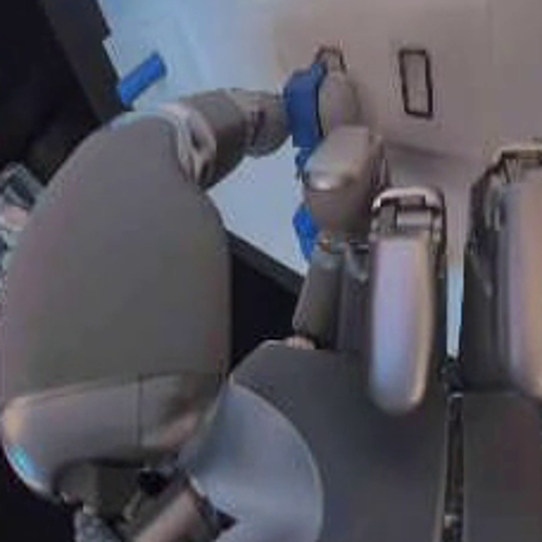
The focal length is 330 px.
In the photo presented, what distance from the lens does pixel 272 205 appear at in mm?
255

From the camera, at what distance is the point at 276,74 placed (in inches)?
5.66

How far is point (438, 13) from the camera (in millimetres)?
80

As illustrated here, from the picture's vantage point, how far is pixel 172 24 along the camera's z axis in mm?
175

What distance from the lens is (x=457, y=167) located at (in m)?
0.117

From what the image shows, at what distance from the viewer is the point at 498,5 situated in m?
0.068

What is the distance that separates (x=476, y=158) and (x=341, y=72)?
61 mm

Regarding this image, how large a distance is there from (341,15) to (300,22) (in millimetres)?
21

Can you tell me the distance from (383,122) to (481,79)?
0.145 ft

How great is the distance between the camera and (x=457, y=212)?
136mm

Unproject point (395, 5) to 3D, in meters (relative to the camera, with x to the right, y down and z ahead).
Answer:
(0.043, -0.069, 0.087)

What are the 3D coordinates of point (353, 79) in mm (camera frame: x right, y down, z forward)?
(34, -60, 117)

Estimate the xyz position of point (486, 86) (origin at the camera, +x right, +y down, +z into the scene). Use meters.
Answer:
(0.074, -0.046, 0.087)

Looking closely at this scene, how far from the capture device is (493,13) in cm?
7.0

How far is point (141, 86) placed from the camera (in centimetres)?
19.8
